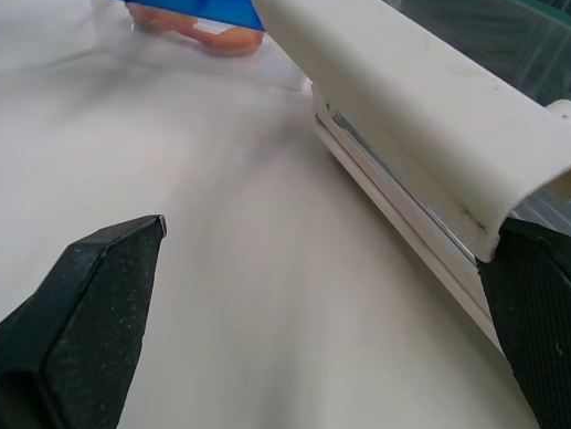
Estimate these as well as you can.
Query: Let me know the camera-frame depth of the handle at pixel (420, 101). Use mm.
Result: approximately 89 mm
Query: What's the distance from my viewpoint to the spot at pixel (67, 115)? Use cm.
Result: approximately 31.9 cm
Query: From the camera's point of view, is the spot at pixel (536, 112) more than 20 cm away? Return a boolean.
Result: false
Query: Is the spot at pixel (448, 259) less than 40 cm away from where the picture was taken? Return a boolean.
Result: true
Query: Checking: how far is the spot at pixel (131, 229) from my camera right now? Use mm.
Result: approximately 85 mm
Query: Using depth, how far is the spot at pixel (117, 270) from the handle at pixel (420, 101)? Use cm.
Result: approximately 6.7 cm
